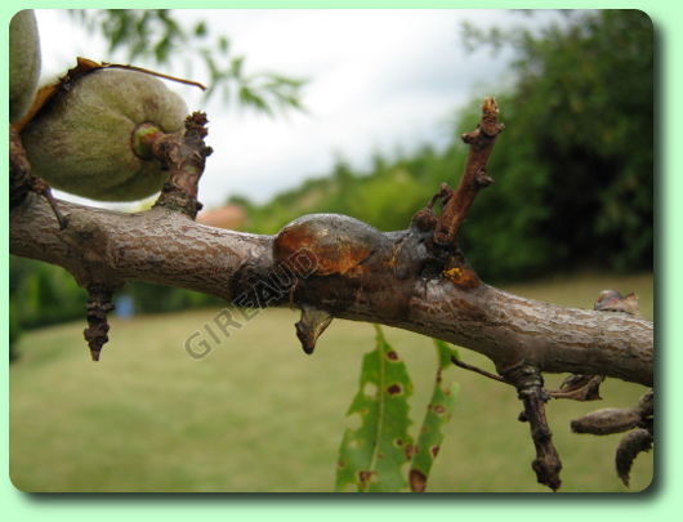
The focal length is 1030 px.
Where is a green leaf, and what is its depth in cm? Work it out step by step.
Location: (378, 425)
Endpoints: (369, 490), (379, 328)
Size in the image = √((379 − 369)² + (490 − 328)²) = 162 px
Actual size ≈ 4.2 cm
Depth = focal length × actual size ÷ size in the image = 1030 × 4.2 ÷ 162 = 26.7 cm
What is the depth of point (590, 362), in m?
0.200
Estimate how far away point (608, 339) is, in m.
0.201
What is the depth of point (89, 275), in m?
0.203
